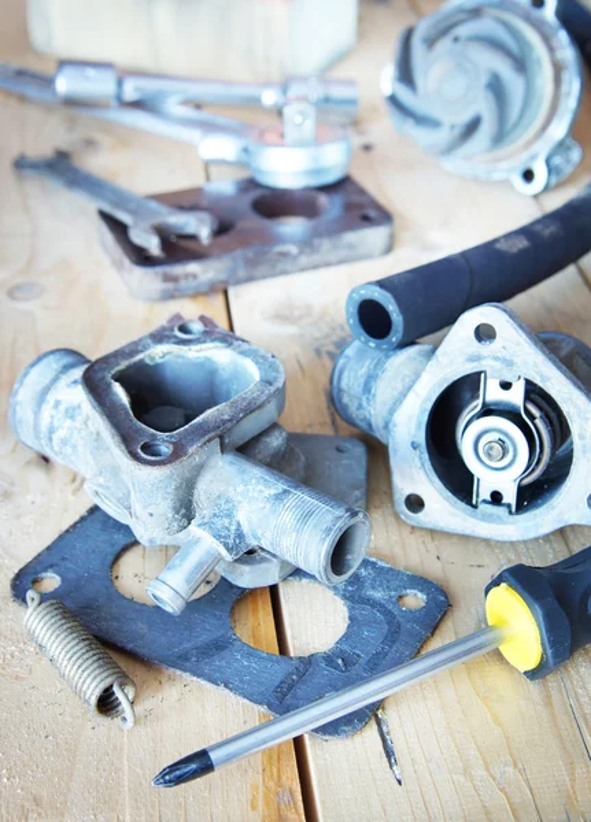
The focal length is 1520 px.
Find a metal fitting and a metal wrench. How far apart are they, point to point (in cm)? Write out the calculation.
Metal fitting: at (191, 458), depth ≈ 41.3 cm
Metal wrench: at (199, 91), depth ≈ 68.4 cm
Gap across the image ≈ 15.8 cm
Depth gap = 68.4 − 41.3 = 27.1 cm
Straight-line distance = √(gap across the image² + depth gap²) = √(15.8² + 27.1²) = 31.4 cm
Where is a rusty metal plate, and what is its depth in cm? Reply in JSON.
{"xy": [254, 236], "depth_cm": 58.6}
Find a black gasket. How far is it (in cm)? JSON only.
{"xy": [214, 630], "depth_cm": 42.2}
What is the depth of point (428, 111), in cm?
64.0
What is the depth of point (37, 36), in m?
0.767
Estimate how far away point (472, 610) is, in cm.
43.0
